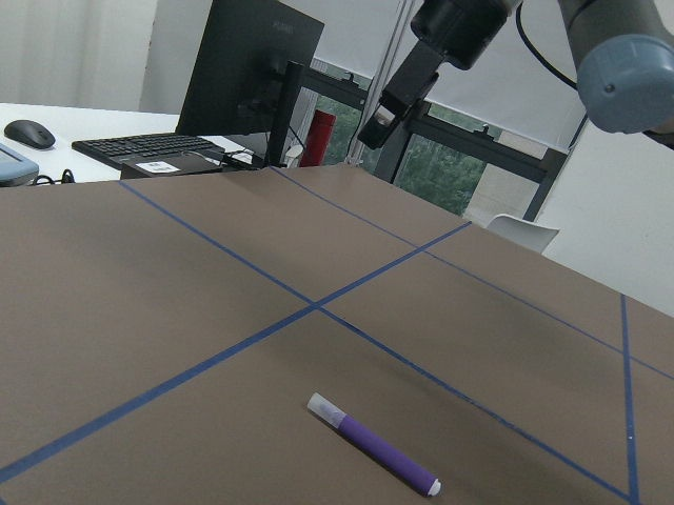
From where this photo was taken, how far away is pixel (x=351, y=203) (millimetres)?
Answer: 1097mm
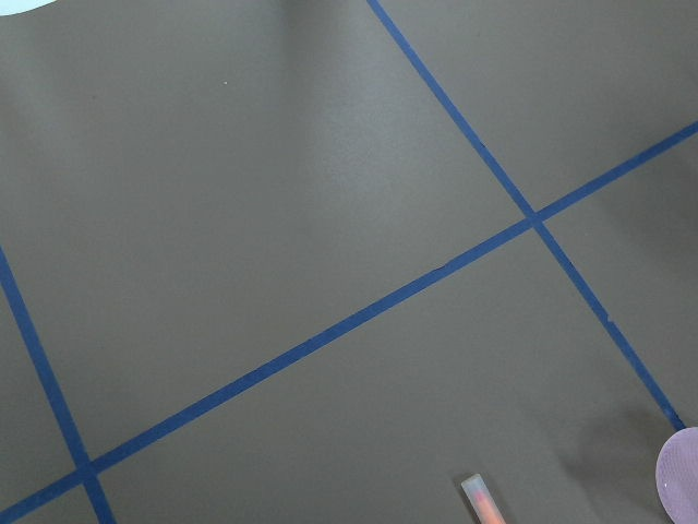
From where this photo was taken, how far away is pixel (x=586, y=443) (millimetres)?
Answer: 388mm
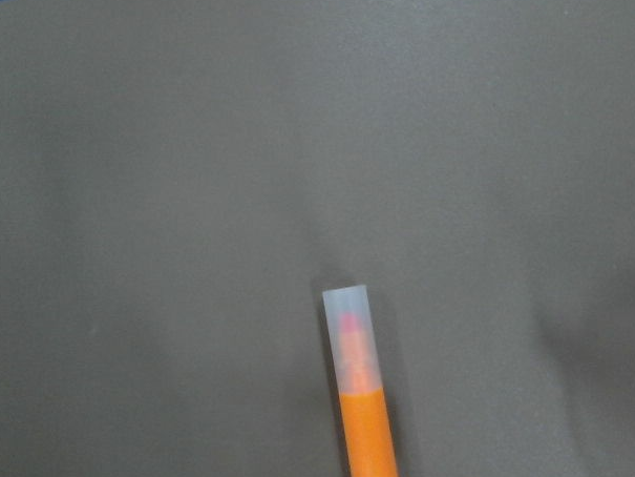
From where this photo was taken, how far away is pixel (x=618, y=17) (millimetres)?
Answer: 197mm
